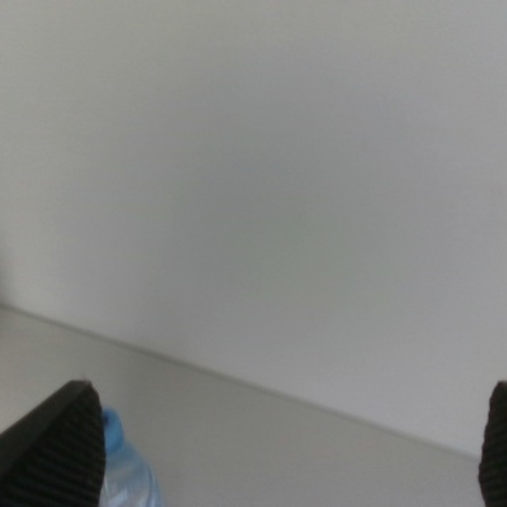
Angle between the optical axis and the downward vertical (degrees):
61
